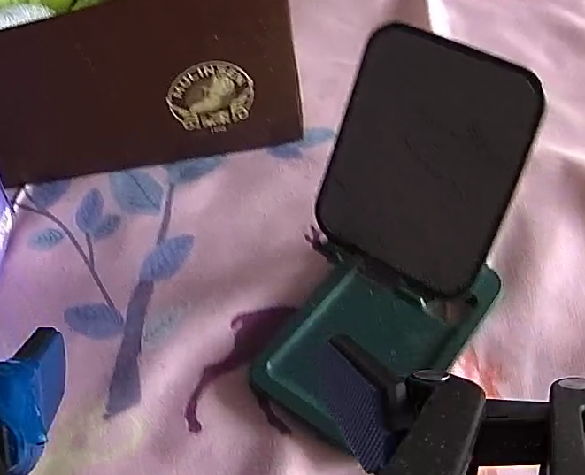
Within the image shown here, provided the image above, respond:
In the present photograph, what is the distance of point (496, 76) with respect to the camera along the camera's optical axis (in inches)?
8.38

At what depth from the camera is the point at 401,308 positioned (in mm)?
289

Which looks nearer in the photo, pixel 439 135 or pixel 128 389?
pixel 439 135

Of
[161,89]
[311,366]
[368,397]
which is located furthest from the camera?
[161,89]

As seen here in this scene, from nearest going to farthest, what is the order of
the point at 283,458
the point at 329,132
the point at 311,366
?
1. the point at 283,458
2. the point at 311,366
3. the point at 329,132

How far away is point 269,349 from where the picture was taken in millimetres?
279

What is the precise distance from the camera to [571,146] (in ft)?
1.146

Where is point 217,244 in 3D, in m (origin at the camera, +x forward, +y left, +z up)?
(0.326, 0.037, -0.004)

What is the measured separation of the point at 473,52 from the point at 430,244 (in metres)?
0.069

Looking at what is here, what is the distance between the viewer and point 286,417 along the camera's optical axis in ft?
0.868

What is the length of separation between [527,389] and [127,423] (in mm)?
169

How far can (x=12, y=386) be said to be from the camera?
93 millimetres

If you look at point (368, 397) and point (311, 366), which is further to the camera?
point (311, 366)

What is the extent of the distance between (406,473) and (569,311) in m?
0.241

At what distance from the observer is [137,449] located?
0.258m

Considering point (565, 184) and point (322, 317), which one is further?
point (565, 184)

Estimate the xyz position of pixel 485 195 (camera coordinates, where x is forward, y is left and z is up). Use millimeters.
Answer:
(225, -68, 14)

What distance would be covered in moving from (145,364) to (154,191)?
0.105m

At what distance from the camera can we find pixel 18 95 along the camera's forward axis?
29.8cm

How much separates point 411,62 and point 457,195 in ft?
0.160

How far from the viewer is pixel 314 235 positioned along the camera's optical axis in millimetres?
325

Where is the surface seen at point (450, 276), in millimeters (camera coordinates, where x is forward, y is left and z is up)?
(236, -58, -15)

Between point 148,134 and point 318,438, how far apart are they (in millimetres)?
180
